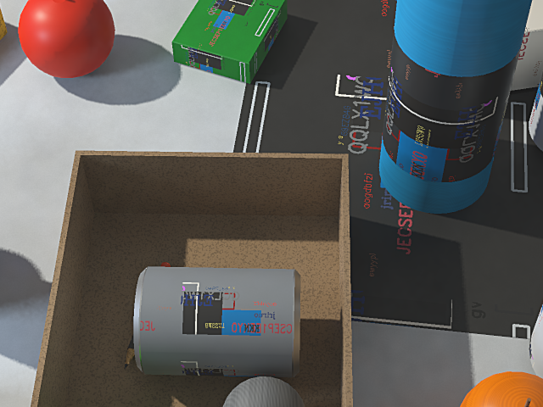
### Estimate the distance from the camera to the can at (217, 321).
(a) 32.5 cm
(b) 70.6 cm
b

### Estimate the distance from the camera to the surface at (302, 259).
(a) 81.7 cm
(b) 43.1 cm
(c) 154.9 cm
a

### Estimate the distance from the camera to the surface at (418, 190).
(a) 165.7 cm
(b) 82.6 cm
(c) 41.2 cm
b

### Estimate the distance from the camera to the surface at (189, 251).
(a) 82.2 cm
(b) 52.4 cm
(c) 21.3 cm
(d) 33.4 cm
a

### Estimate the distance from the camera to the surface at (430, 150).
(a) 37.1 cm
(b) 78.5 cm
b

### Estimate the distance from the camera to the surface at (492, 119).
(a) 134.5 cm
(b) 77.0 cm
b

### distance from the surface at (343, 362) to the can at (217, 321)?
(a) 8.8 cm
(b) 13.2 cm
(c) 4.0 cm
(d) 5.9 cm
a

